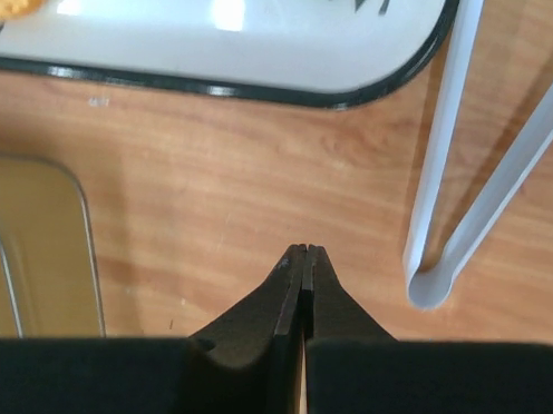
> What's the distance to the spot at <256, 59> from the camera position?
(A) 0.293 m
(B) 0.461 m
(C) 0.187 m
C
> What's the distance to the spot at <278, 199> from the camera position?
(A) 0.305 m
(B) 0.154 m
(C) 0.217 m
C
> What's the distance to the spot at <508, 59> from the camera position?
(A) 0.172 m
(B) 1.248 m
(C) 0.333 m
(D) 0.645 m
A
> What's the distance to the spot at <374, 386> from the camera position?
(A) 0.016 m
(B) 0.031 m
B
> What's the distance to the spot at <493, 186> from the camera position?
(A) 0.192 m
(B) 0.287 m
A
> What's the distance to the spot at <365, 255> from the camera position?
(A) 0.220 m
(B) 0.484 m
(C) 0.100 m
A
